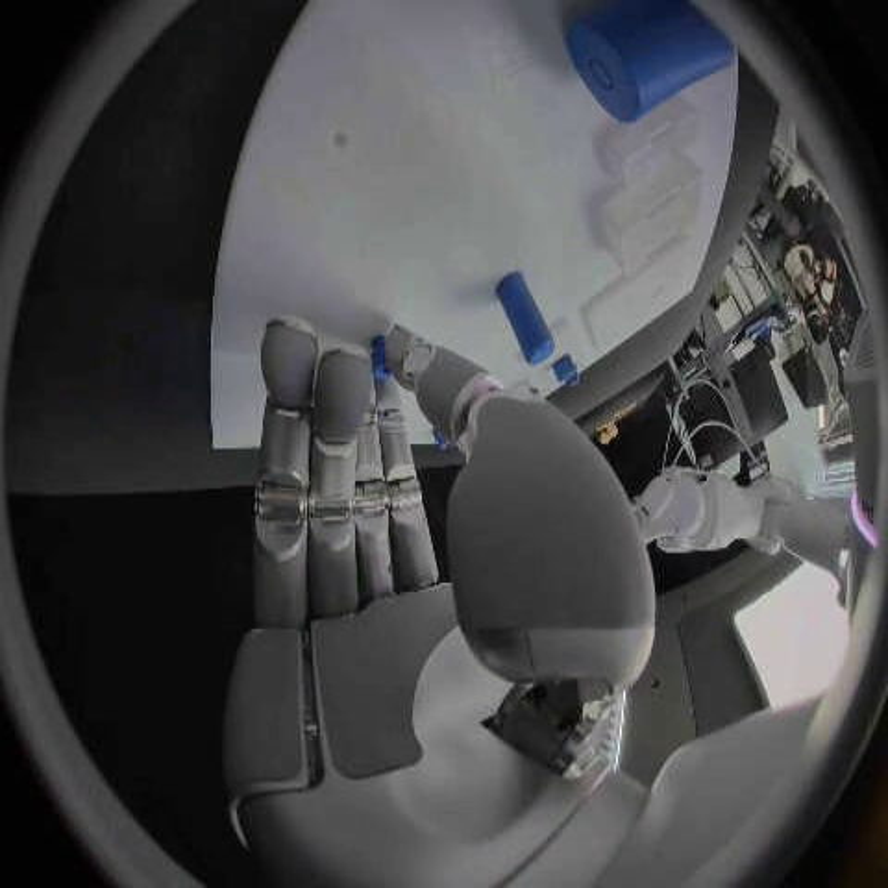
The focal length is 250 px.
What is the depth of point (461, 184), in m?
0.075
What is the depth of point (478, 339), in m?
0.169
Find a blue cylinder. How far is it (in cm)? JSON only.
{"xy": [526, 319], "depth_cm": 10.8}
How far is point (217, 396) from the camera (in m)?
0.111
